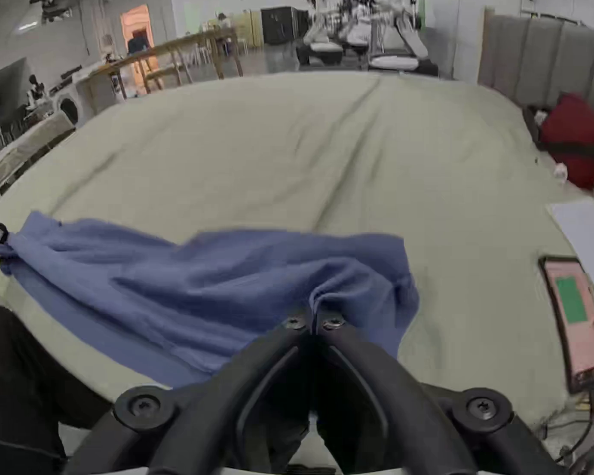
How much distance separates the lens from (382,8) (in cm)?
145.5

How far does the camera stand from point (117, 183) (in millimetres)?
381

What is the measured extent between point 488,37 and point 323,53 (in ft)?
9.785

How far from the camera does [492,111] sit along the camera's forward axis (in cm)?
47.6

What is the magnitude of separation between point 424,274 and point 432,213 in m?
0.091

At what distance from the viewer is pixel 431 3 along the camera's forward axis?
6.067 feet

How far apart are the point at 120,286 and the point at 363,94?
27.47 inches

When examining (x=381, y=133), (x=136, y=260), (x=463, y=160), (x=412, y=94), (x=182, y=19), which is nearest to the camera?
(x=136, y=260)

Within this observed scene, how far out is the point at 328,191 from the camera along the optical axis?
0.306m

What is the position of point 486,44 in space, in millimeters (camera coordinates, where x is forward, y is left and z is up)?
(560, -772, 763)

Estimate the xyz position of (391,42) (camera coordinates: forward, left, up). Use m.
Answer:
(3.461, -1.813, 3.765)

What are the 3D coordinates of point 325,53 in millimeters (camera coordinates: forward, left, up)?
(2829, -380, 2634)

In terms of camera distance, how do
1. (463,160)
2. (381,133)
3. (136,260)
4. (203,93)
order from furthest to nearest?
(203,93), (381,133), (463,160), (136,260)

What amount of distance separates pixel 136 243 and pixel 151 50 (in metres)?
2.078

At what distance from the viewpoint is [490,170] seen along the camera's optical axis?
12.23 inches

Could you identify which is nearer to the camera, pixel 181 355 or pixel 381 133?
pixel 181 355

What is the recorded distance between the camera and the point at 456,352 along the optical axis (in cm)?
16.2

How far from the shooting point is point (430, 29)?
218.8 cm

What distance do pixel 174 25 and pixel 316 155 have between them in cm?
742.7

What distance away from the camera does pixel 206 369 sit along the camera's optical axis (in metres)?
0.149

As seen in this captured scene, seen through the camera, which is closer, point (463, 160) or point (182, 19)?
point (463, 160)

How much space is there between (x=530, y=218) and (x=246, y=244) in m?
0.372
